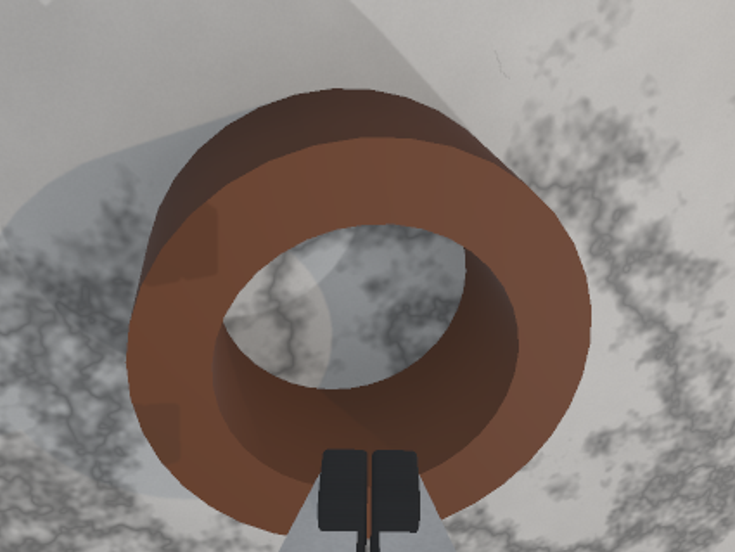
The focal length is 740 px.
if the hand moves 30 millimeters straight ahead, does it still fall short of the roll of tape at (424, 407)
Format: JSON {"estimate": true}
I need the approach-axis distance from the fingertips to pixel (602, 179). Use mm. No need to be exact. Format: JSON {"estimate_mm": 105}
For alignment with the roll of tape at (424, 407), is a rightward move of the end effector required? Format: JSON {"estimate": true}
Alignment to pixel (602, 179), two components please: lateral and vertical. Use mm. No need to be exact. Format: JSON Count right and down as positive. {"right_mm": 69, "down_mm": -34}
